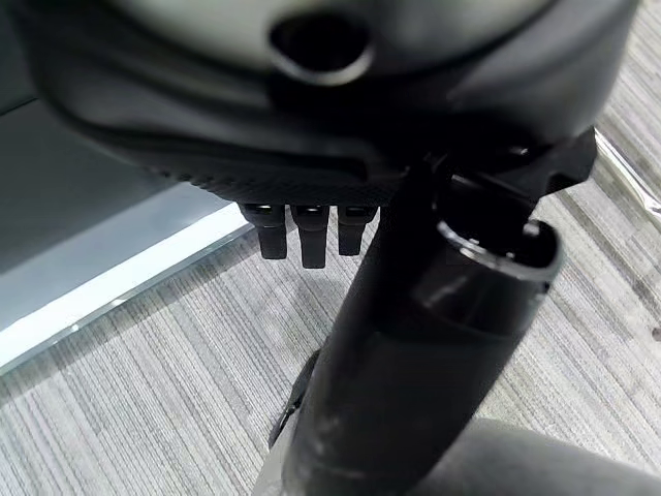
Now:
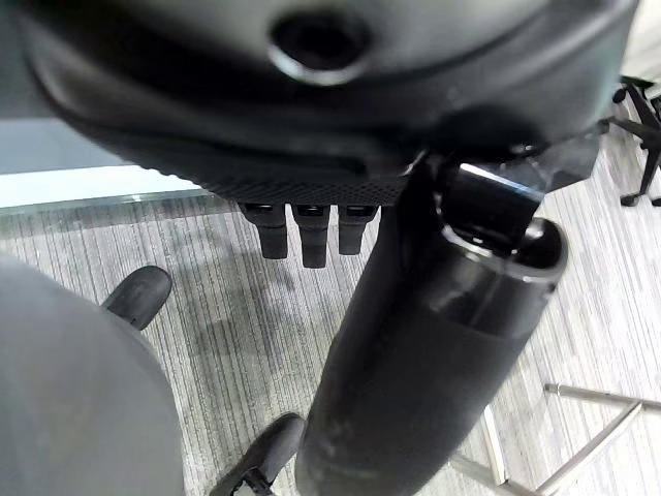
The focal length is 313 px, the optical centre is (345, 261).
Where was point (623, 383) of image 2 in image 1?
out of view
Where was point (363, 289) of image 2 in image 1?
on the gripper
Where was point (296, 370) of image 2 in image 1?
hidden
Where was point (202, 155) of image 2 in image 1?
on the gripper
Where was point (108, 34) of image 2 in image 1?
on the gripper
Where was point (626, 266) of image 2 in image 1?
out of view
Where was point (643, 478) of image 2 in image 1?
out of view
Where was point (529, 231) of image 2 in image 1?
on the gripper
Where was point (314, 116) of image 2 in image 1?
on the gripper
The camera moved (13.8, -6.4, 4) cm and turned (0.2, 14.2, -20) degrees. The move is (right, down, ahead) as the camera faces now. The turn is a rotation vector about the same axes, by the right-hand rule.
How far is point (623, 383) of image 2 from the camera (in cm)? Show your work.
In image 1: out of view, so can't triangulate
Depth ≈ 103.0 cm
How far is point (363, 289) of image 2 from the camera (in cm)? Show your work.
In image 1: it moves with the camera, so can't triangulate
Depth ≈ 7.4 cm
